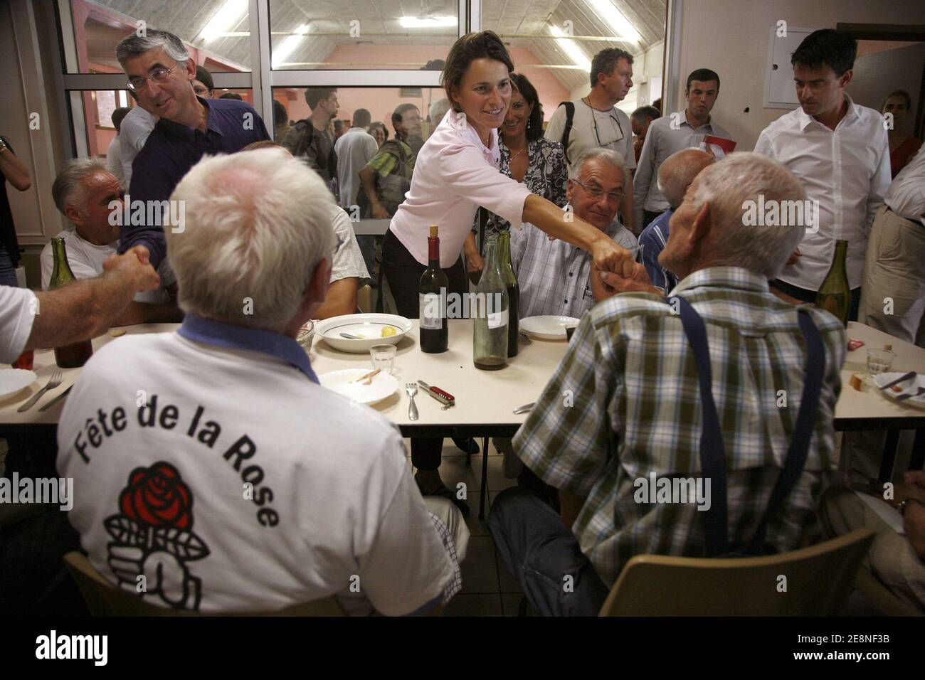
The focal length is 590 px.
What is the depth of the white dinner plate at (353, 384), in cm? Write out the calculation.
Edges: (318, 378), (398, 389)
True size: about 22.3 cm
Apparent size = sqrt((398 - 318)^2 + (389 - 378)^2) = 81 px
Depth = focal length * true size / apparent size = 590 * 22.3 / 81 = 162.4 cm
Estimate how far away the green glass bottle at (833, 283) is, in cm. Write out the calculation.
Edges: (843, 239), (831, 314)
True size: about 27.2 cm
Apparent size = sqrt((843 - 831)^2 + (314 - 239)^2) = 76 px
Depth = focal length * true size / apparent size = 590 * 27.2 / 76 = 211.2 cm
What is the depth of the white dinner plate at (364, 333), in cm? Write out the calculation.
Edges: (315, 333), (412, 328)
True size: about 34.2 cm
Apparent size = sqrt((412 - 315)^2 + (333 - 328)^2) = 97 px
Depth = focal length * true size / apparent size = 590 * 34.2 / 97 = 208.0 cm
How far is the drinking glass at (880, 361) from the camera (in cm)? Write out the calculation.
Edges: (866, 358), (893, 358)
True size: about 8.2 cm
Apparent size = 893 - 866 = 27 px
Depth = focal length * true size / apparent size = 590 * 8.2 / 27 = 179.2 cm
